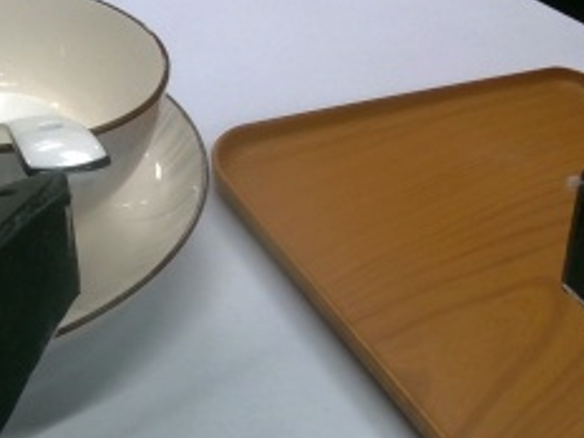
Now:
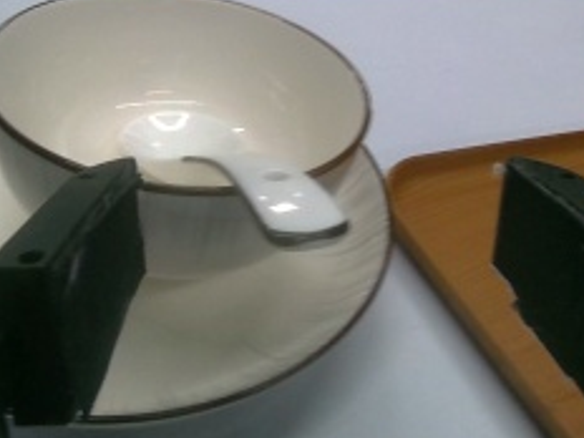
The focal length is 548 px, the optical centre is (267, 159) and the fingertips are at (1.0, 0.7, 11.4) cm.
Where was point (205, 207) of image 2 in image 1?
out of view
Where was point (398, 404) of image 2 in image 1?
[218, 338]
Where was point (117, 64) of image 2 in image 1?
out of view
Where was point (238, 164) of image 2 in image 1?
[22, 122]
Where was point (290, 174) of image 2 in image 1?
[66, 124]
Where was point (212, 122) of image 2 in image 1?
[31, 101]
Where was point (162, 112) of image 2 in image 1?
out of view
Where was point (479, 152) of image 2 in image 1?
[305, 116]
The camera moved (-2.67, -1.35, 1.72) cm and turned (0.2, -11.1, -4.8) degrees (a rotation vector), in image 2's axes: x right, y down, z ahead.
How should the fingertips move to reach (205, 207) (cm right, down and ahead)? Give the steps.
Match in image 1: out of view, so can't triangulate
Estimated depth ~ 12.9 cm
Right of the camera = (x - centre x) * depth / focal length = (205 - 267) * 12.9 / 548 = -1.5 cm
Down from the camera = (y - centre y) * depth / focal length = (207 - 159) * 12.9 / 548 = 1.1 cm
Offset = (right, down, depth) - fingertips = (-1.5, 1.1, 12.9) - (1.0, 0.7, 11.4) = (-2.5, 0.4, 1.5) cm
Between the fingers? maybe
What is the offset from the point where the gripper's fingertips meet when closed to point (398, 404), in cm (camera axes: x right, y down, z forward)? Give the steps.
Match in image 1: (218, 338)
Lens distortion: small
With the camera's turn undone = (218, 338) rotated by (-0.2, 11.1, 4.8) degrees = (309, 340)
Disparity in x = 309 - 398 = -89 px
Pixels from centre = 309 - 267 = 42 px
Depth = (focal length * move right - pixels from centre * move ahead) / disparity = (548 * (-2.67) - 42 * 1.72) / (-89) = (-1463.16 - 72.24) / (-89) = -1535.4 / (-89) = 17.3 cm
Right of the camera = (x - centre x) * depth / focal length = (398 - 267) * 17.3 / 548 = 4.1 cm
Down from the camera = (y - centre y) * depth / focal length = (404 - 159) * 17.3 / 548 = 7.7 cm
Offset = (right, down, depth) - fingertips = (4.1, 7.7, 17.3) - (1.0, 0.7, 11.4) = (3.1, 7.0, 5.9) cm
Between the fingers? no
